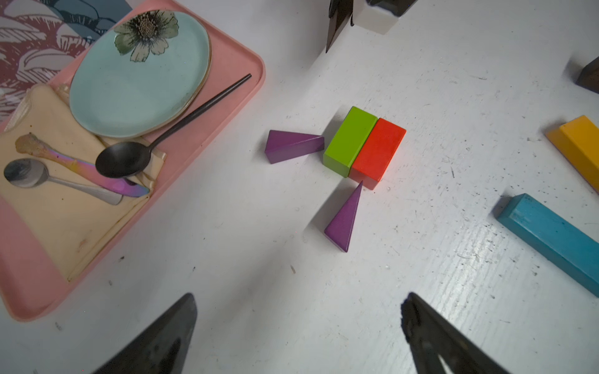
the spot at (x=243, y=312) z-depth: 0.203 m
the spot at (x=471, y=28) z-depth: 0.269 m
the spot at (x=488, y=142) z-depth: 0.224 m
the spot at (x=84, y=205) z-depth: 0.247 m
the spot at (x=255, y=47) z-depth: 0.302 m
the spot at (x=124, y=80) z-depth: 0.297 m
